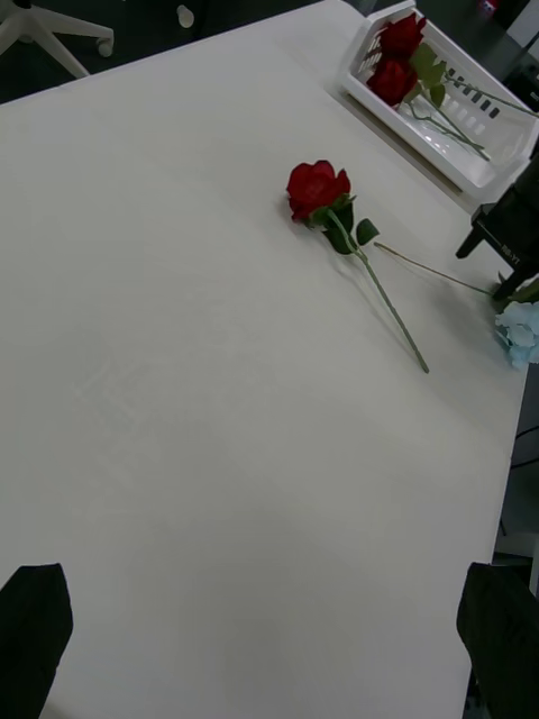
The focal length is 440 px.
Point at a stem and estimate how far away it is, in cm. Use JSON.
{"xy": [347, 238], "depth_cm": 57.3}
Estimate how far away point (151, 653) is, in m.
0.308
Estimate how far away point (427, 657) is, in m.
0.390
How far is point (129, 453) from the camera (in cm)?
36.5
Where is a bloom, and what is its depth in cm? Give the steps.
Position in the image: (305, 188)
Edges: (301, 163), (324, 205)
Size in pixels = √((324 - 301)² + (205 - 163)²) = 48 px
Physical size ≈ 6.3 cm
Distance = focal length × physical size / size in pixels = 440 × 6.3 / 48 = 57.8 cm
